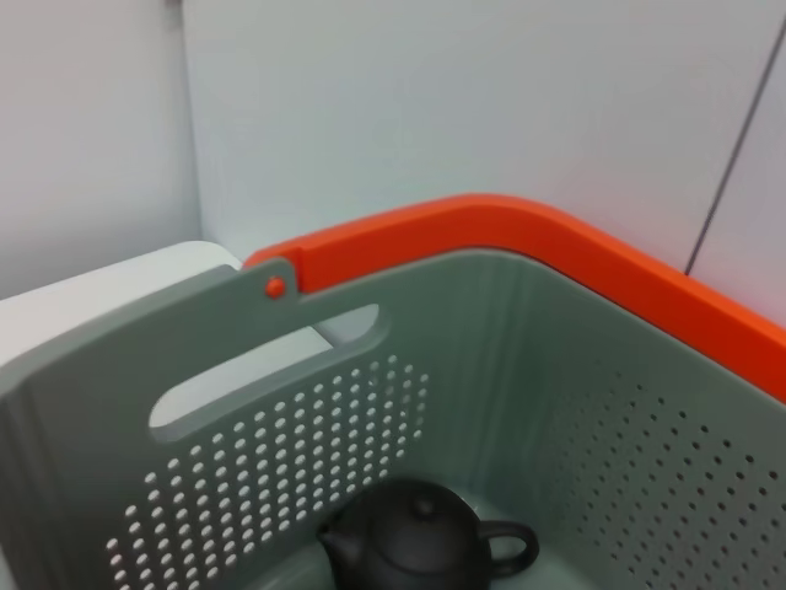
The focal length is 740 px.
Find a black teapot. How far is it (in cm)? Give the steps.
Position in the image: (408, 535)
Edge pixels: (318, 534), (534, 534)
Size in pixels = 534 - 318 = 216 px
True size ≈ 11.1 cm
Distance = focal length × true size / size in pixels = 740 × 11.1 / 216 = 38.0 cm
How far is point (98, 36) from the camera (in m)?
0.52
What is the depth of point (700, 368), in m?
0.30
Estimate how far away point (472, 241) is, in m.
0.34
